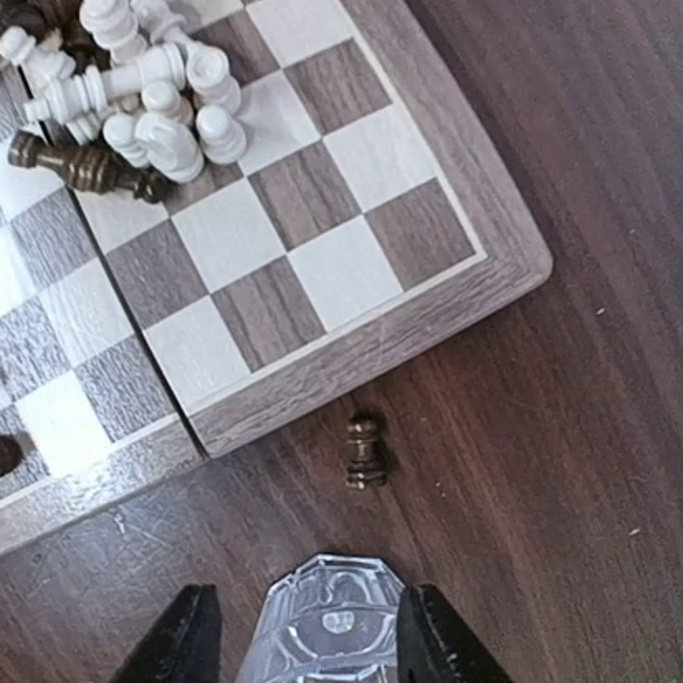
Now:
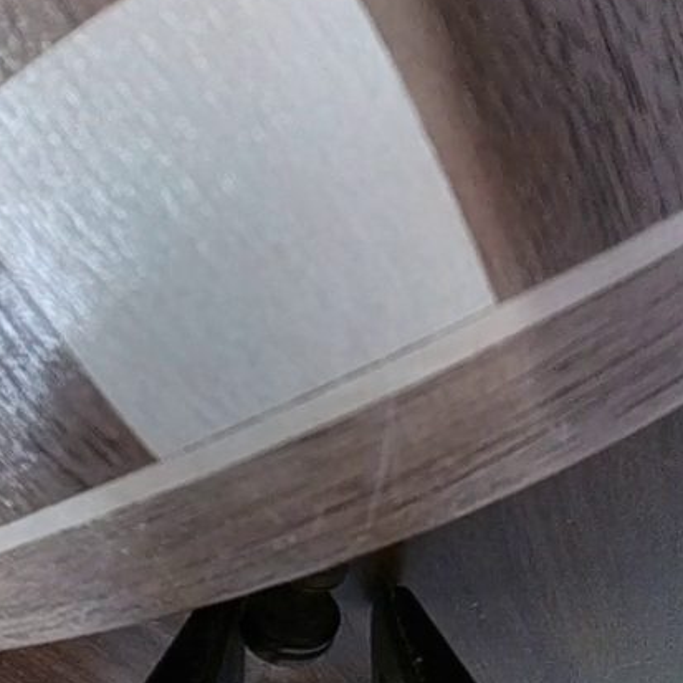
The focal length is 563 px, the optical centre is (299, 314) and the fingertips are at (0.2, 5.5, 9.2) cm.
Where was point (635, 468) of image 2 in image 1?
[495, 401]
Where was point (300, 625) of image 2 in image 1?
[362, 442]
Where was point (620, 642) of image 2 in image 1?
[535, 539]
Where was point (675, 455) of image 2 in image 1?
[515, 394]
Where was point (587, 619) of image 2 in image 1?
[505, 509]
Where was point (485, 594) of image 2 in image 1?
[441, 476]
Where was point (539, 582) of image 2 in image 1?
[470, 474]
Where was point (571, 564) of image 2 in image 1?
[483, 463]
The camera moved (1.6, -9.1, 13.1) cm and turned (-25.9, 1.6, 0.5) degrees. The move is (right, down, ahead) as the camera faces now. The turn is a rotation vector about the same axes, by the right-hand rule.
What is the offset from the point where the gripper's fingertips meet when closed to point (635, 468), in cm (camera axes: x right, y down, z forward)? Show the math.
Match in image 1: (495, 401)
Lens distortion: significant, but it mostly cancels in the depth
With the camera's turn undone = (495, 401) rotated by (25.9, -1.6, -0.5) degrees = (483, 139)
Disparity in y = 139 - 468 = -329 px
Pixels from centre = 139 - 314 = -175 px
Depth = (focal length · move down - pixels from centre · move ahead) / disparity = (563 · (-9.1) - (-175) · 13.1) / (-329) = (-5123.3 - (-2292.5)) / (-329) = -2830.8 / (-329) = 8.6 cm
Right of the camera ≈ 6.0 cm
Down from the camera ≈ 2.8 cm
From the fingertips = (right, down, depth) - fingertips = (6.0, 2.8, 8.6) - (0.2, 5.5, 9.2) = (5.8, -2.7, -0.6) cm
Between the fingers? no
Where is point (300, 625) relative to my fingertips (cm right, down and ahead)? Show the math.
Match in image 1: (362, 442)
Lens distortion: significant, but it mostly cancels in the depth
With the camera's turn undone = (362, 442) rotated by (25.9, -1.6, -0.5) degrees = (346, 183)
Disparity in y = 183 - 625 = -442 px
Pixels from centre = 183 - 314 = -131 px
Depth = (focal length · move down - pixels from centre · move ahead) / disparity = (563 · (-9.1) - (-131) · 13.1) / (-442) = (-5123.3 - (-1716.1)) / (-442) = -3407.2 / (-442) = 7.7 cm
Right of the camera ≈ 0.0 cm
Down from the camera ≈ 4.7 cm
From the fingertips = (right, down, depth) - fingertips = (0.0, 4.7, 7.7) - (0.2, 5.5, 9.2) = (-0.2, -0.8, -1.5) cm
Between the fingers? maybe
